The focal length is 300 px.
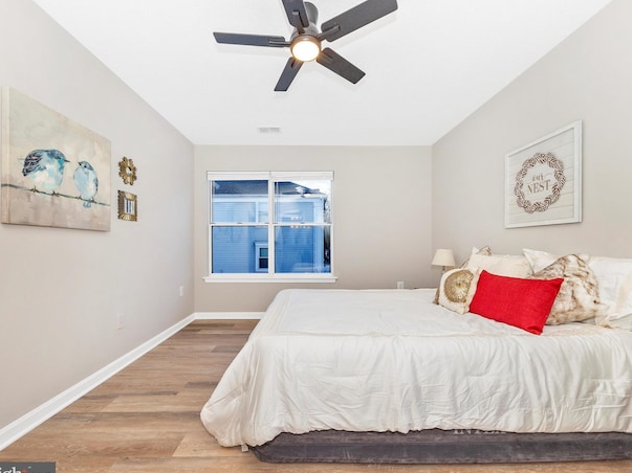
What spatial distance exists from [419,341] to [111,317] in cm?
252

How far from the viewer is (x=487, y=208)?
3071mm

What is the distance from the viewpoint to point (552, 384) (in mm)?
1486

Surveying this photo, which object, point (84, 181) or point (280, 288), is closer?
point (84, 181)

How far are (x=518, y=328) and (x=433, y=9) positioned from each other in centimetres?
200

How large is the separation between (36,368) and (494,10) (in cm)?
365

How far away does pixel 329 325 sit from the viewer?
1.78 m

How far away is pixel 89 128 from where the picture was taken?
225 centimetres

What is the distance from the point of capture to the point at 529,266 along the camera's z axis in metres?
2.11

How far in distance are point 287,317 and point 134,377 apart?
1599mm

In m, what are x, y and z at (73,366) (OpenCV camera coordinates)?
(-1.76, 0.95, 2.10)

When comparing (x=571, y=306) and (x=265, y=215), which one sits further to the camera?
(x=265, y=215)

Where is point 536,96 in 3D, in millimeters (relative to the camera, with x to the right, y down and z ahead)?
(1763, -1125, 2420)

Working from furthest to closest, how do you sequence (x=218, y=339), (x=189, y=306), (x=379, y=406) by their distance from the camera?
(x=189, y=306), (x=218, y=339), (x=379, y=406)

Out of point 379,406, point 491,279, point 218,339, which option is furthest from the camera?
point 218,339

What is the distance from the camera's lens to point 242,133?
12.8ft

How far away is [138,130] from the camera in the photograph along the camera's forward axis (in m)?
2.93

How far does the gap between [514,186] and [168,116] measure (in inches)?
145

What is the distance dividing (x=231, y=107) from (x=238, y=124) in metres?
0.44

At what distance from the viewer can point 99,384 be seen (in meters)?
2.33

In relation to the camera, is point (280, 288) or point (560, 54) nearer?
point (560, 54)

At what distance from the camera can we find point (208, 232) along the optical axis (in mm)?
4429

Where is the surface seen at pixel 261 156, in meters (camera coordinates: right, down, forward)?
(-0.82, -1.19, 4.36)
